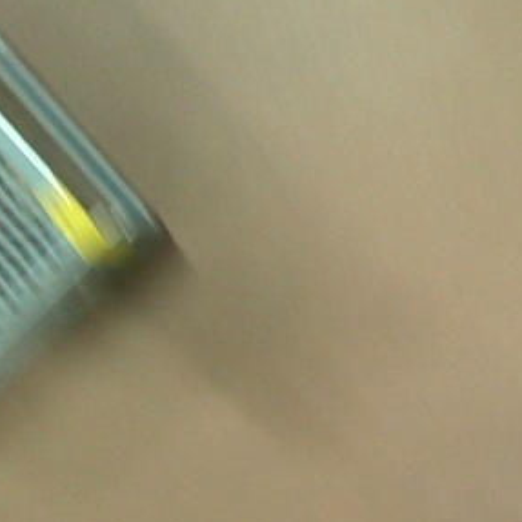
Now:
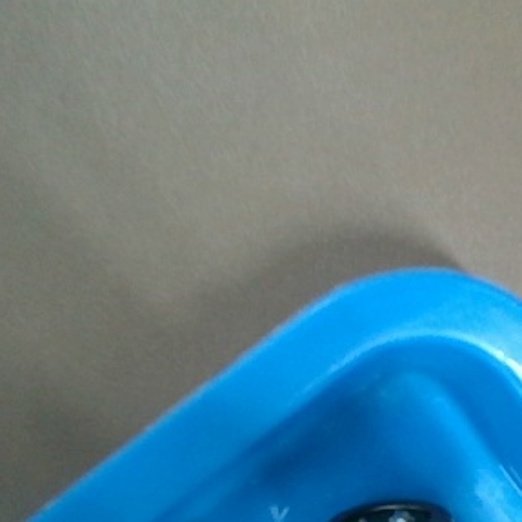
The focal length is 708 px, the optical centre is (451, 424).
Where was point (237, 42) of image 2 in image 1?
out of view
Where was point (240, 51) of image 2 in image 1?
out of view
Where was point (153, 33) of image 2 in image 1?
out of view
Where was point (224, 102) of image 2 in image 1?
out of view
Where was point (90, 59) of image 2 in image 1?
out of view
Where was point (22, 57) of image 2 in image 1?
out of view
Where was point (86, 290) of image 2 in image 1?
out of view
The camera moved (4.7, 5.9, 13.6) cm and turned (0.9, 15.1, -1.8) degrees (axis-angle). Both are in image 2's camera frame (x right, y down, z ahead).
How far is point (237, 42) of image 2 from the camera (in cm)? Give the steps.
In image 1: out of view, so can't triangulate
Depth ≈ 14.5 cm
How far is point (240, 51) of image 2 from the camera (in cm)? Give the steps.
In image 1: out of view, so can't triangulate
Depth ≈ 14.6 cm
